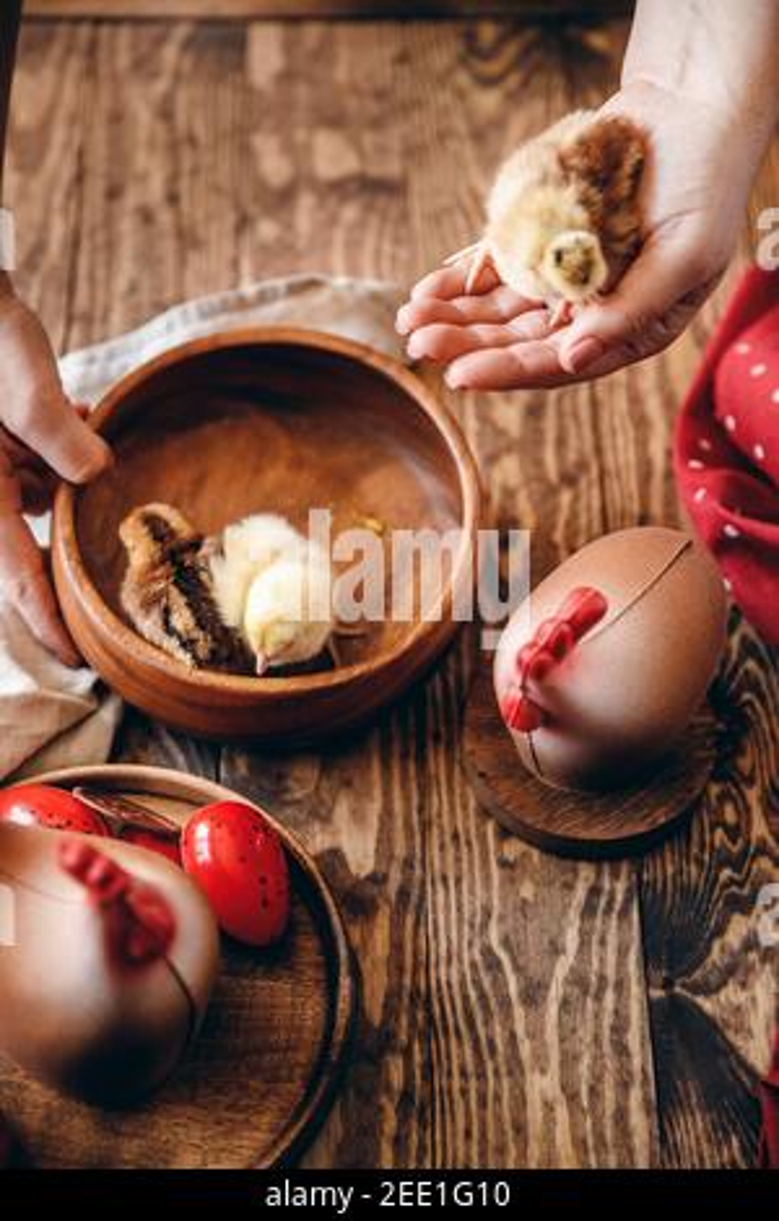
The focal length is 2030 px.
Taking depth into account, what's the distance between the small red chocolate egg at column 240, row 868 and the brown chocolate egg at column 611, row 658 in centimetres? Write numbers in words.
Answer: seventeen centimetres
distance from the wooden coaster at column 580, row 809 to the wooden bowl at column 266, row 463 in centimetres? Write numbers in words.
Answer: twenty-three centimetres
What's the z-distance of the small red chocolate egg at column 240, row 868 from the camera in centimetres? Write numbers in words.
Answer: eighty-two centimetres
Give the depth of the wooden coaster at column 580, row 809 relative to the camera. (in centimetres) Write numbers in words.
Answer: eighty-nine centimetres
